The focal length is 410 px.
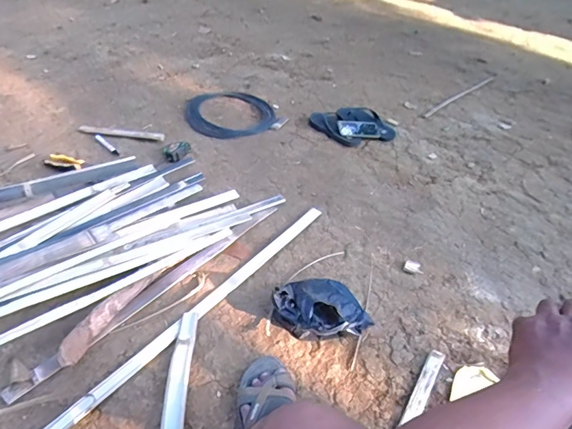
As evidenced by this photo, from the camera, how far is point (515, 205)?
1441mm

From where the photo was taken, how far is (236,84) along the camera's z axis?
1.912 m

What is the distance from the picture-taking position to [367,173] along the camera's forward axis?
58.09 inches

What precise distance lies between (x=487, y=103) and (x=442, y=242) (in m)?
1.519

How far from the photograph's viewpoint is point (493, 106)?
2326 millimetres

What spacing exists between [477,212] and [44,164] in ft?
4.630

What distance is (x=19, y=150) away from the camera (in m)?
1.341

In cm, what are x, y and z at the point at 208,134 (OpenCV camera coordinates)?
(-29.2, -30.0, 155.5)

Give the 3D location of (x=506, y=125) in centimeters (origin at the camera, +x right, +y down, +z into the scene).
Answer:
(113.4, -45.9, 212.5)

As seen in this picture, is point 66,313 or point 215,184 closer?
point 66,313

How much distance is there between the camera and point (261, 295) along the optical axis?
1.015 metres

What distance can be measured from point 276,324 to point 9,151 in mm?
1055

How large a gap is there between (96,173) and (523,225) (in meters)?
1.321

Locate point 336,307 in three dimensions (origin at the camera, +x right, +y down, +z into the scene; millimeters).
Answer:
(110, 201, 889)

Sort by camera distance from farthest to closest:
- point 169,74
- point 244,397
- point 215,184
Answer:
point 169,74, point 215,184, point 244,397

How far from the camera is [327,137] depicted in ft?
5.334

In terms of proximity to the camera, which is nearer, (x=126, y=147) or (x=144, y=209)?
(x=144, y=209)

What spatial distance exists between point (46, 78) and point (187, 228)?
1150 millimetres

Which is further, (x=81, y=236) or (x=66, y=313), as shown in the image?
(x=81, y=236)

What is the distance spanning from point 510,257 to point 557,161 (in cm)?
89.7

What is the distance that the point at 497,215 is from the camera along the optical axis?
55.04 inches

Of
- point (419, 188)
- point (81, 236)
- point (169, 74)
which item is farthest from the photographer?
point (169, 74)

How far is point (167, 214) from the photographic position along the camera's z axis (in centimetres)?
114.9
